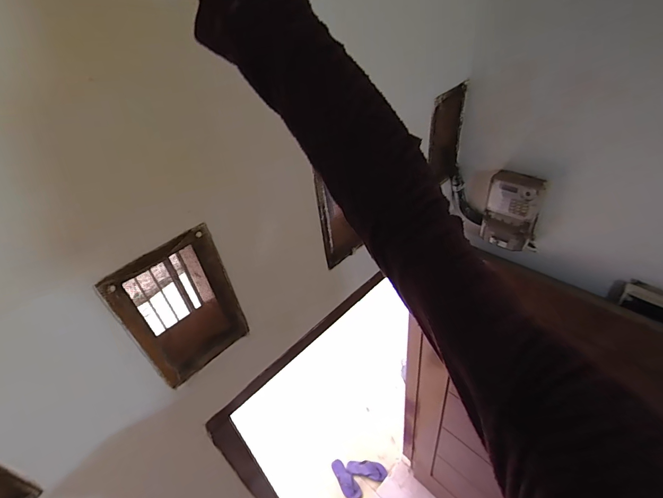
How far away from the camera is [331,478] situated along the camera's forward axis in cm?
240.0

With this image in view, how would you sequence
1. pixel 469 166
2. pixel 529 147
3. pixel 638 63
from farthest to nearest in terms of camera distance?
pixel 469 166
pixel 529 147
pixel 638 63

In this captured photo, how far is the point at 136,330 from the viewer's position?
50.3 cm

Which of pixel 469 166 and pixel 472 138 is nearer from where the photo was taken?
pixel 469 166

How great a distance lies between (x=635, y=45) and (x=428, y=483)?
7.998ft

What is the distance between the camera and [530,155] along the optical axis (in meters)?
0.88

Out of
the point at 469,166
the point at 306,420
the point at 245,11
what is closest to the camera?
the point at 245,11

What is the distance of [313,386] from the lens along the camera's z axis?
2669mm

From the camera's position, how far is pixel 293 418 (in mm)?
2610

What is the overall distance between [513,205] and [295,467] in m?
2.36

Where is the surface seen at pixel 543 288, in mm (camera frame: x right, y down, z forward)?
(584, 107, 984)

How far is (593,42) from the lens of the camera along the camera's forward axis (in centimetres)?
59.4

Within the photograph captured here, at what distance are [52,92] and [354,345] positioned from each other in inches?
95.17

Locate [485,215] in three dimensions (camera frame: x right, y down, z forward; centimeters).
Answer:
(42.2, -9.1, 98.1)

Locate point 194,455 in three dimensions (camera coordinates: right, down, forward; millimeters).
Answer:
(-258, 390, 677)

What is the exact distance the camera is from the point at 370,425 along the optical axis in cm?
252.4

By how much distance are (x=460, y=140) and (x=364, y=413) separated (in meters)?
2.17

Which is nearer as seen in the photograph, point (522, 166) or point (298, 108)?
point (298, 108)

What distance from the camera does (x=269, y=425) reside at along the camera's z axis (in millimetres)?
2577

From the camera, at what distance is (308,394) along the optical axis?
8.713 ft

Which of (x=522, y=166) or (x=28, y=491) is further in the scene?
(x=522, y=166)

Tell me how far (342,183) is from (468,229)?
92.8cm

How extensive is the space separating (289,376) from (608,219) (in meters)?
2.32
